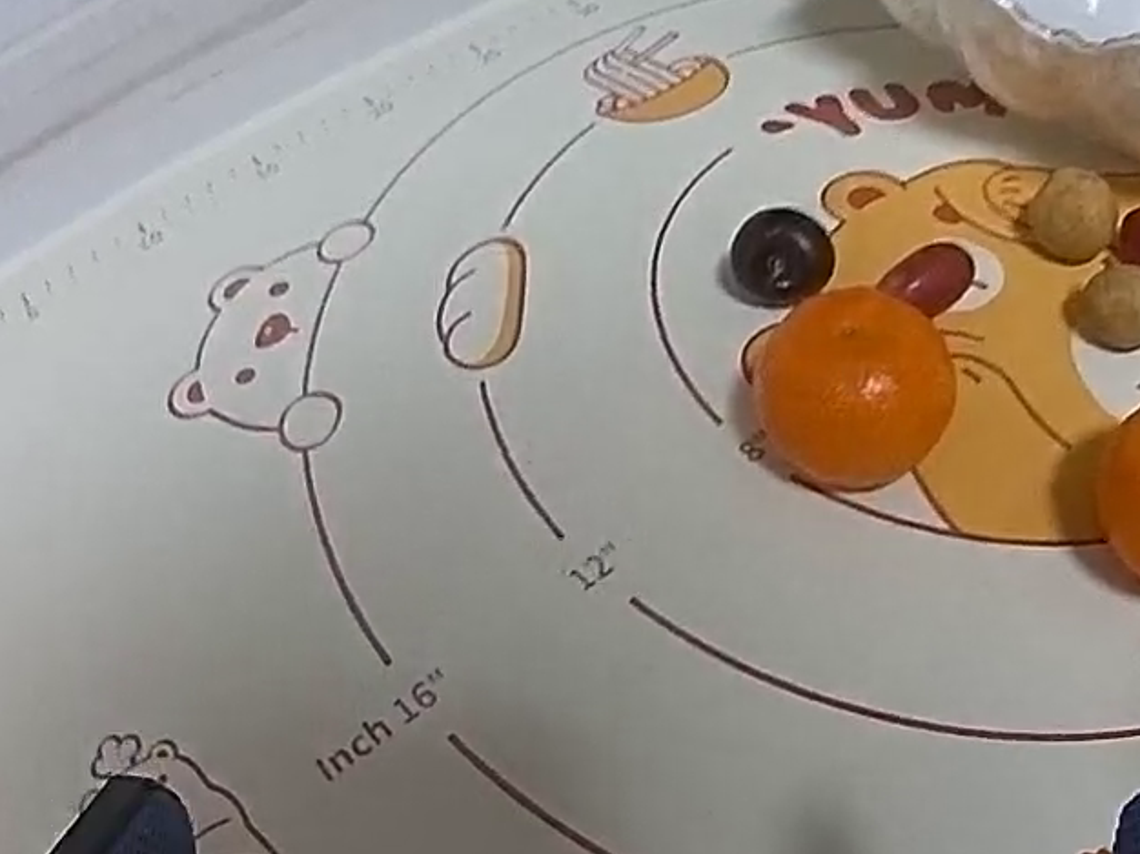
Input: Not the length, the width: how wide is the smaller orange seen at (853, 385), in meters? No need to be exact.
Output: Somewhere near 0.05 meters.
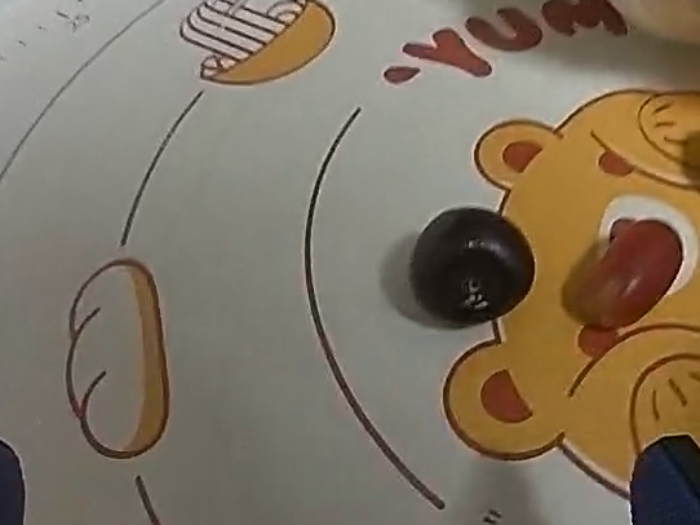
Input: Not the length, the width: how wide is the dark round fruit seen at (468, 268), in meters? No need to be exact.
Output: Somewhere near 0.03 meters.
